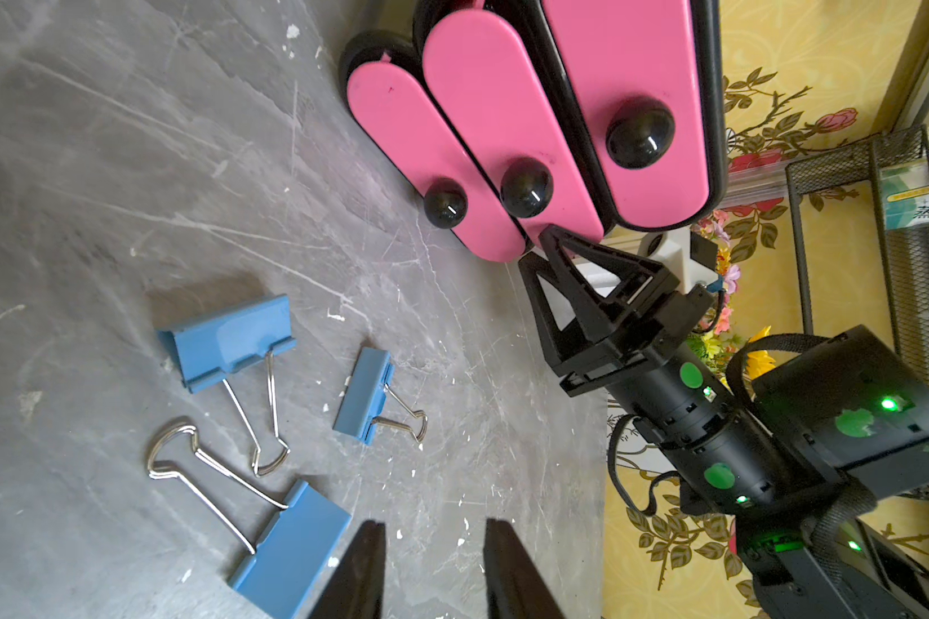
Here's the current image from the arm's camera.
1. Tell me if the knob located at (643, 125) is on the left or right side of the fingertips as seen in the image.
right
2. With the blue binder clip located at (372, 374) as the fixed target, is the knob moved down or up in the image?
down
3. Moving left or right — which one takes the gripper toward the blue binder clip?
left
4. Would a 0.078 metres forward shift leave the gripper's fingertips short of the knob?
Yes
